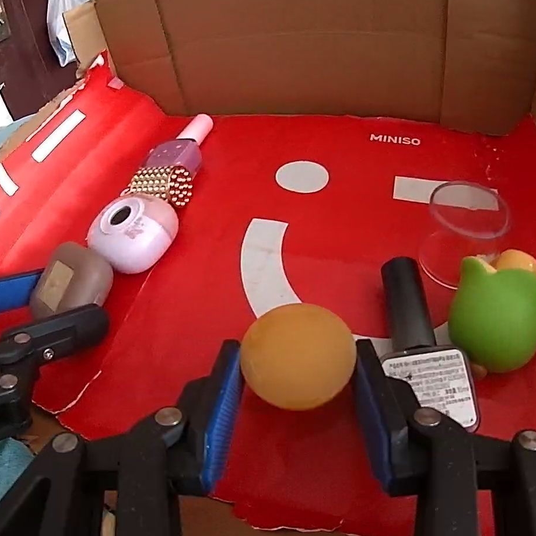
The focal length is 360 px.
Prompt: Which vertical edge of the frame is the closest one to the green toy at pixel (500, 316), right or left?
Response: Right.

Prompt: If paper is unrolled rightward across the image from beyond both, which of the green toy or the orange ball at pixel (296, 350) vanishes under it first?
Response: The orange ball.

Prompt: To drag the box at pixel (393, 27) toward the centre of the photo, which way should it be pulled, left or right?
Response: Left.

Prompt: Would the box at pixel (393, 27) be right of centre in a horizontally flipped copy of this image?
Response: No.

